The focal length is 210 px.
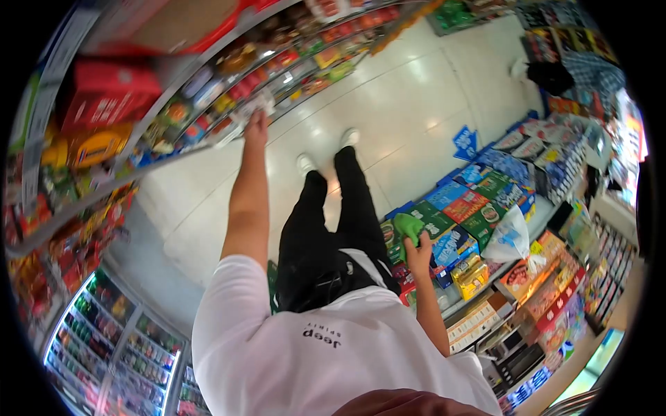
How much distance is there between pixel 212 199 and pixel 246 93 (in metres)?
1.112

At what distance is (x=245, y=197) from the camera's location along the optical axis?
1.282 feet

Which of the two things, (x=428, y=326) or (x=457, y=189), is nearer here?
(x=428, y=326)

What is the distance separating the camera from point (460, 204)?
1165 mm

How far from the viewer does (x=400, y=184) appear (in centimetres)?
146.4

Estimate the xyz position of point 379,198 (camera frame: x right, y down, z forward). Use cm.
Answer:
(37.9, -8.8, 151.4)

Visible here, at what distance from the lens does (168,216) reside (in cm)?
120.5

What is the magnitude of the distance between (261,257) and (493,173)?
4.968 feet

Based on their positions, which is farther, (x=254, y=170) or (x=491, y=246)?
(x=491, y=246)

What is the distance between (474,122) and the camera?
50.44 inches

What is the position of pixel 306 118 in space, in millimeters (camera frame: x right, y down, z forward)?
(-128, -568, 1235)

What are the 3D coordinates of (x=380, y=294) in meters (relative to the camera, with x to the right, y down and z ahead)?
(0.105, 0.169, 0.396)

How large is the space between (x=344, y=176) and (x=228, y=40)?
0.852m

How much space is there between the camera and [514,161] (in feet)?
3.466

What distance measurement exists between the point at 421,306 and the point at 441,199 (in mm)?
1043

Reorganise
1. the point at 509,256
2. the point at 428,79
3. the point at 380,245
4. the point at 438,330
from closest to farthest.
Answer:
the point at 438,330 → the point at 380,245 → the point at 509,256 → the point at 428,79

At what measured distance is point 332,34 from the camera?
0.405 metres

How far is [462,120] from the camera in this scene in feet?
4.236

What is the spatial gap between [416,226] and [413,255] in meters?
0.074

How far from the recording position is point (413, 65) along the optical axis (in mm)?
1072

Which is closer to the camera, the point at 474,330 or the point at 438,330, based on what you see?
the point at 438,330

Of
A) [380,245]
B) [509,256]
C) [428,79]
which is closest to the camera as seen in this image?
[380,245]

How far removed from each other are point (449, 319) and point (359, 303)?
2.955 feet
